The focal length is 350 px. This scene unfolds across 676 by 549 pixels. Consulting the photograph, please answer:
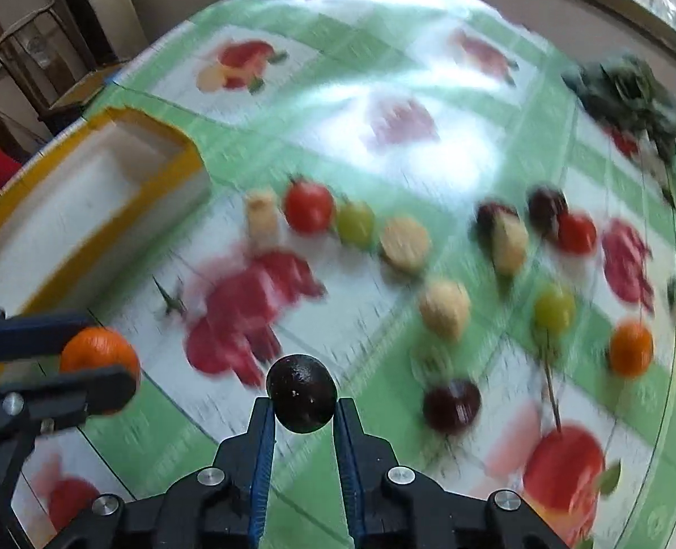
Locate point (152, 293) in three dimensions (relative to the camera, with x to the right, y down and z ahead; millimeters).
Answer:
(-117, 10, 199)

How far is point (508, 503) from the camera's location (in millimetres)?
60

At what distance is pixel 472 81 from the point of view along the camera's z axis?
0.320 metres

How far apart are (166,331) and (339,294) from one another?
0.104m

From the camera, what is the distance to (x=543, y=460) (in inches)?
5.60

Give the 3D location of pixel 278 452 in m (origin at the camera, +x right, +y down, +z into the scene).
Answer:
(-0.027, 0.086, 0.151)

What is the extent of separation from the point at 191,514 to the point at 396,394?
12.6 cm

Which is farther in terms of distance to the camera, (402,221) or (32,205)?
(32,205)

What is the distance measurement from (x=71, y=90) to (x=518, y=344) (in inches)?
73.32

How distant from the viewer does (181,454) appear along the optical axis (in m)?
0.149

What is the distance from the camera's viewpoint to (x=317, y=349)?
17.8 centimetres

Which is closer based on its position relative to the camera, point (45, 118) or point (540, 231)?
point (540, 231)

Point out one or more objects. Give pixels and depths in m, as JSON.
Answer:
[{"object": "dark plum", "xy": [301, 393], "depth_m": 0.110}, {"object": "tomato", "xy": [309, 208], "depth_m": 0.199}, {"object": "green fruit-print tablecloth", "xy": [408, 60], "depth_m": 0.327}]

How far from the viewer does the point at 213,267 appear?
20.7 centimetres

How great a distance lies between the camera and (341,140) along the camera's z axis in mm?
264

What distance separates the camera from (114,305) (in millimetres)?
196

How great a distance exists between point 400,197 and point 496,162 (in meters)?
0.095

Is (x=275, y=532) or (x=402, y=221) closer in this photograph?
(x=275, y=532)
